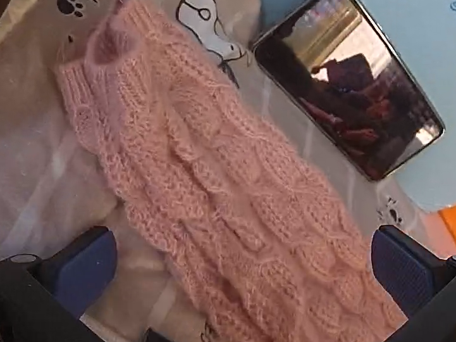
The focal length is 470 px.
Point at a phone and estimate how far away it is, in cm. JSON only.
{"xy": [326, 56], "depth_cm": 30.2}
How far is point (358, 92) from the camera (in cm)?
32.1
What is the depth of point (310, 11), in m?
0.284
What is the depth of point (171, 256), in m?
0.159
